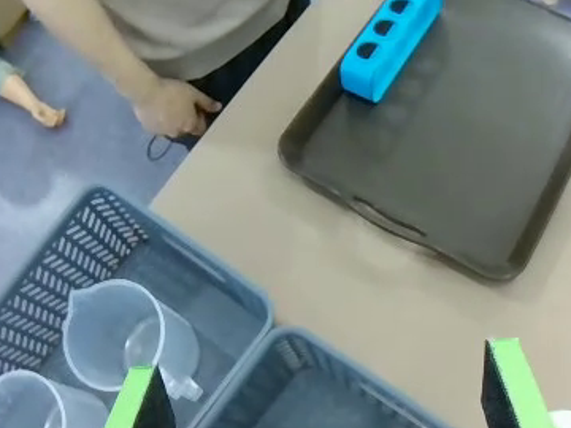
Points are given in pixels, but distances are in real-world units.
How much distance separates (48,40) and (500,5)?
1906mm

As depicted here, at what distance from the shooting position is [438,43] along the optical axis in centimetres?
66.4

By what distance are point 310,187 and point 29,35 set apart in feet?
6.463

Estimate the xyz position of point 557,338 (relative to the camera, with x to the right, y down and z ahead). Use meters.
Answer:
(0.269, 0.123, 0.518)

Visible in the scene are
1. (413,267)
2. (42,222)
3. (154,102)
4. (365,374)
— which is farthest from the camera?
(42,222)

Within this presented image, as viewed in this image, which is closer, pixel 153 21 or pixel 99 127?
pixel 153 21

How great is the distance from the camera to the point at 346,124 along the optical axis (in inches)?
25.24

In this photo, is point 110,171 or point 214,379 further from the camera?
point 110,171

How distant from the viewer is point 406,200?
1.950 feet

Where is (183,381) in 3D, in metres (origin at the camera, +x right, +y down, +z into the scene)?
(-0.093, 0.153, 0.506)

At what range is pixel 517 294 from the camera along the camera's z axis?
541 mm

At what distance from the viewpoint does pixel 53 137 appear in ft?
6.193

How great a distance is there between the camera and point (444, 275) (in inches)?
22.12

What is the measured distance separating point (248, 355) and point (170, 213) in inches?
10.02

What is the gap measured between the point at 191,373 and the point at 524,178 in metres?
0.398

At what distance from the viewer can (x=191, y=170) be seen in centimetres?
65.4

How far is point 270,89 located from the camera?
26.77 inches

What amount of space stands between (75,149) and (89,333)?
1476mm

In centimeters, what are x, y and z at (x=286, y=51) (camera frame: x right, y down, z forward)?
(0.2, -20.2, 69.7)

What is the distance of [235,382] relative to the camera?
42.3 cm

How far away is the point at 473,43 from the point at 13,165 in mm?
1698

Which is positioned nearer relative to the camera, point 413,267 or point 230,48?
point 413,267

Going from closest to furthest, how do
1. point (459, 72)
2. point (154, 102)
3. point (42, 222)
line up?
point (459, 72)
point (154, 102)
point (42, 222)
